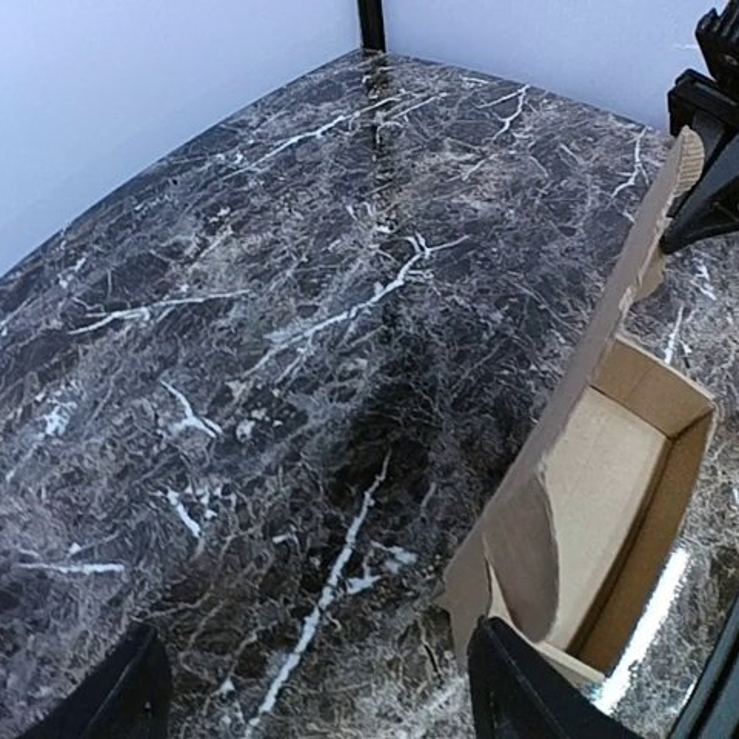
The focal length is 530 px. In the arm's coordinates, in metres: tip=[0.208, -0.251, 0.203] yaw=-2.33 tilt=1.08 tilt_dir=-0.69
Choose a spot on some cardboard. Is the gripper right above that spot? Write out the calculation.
Cardboard: at (573, 535)
Spot straight below the gripper: (368, 694)
Offset right in the image ≈ 0.126 m
Offset up in the image ≈ 0.077 m
Image right, in the arm's axes = (cos(yaw), sin(yaw)) = (cos(-2.33), sin(-2.33)) = (-0.688, -0.725)
Image up, in the arm's axes = (-sin(yaw), cos(yaw)) = (0.725, -0.688)
Move = offset right × image right + offset up × image up = 0.126 × (-0.688, -0.725) + 0.077 × (0.725, -0.688) = (-0.031, -0.144) m
New position = tip + move = (0.208, -0.251) + (-0.031, -0.144) = (0.177, -0.395) m
Length of the move = √((-0.031)² + (-0.144)²) = 0.147 m
Lined up (within 0.02 m)? 0.147 ≥ 0.02, so no
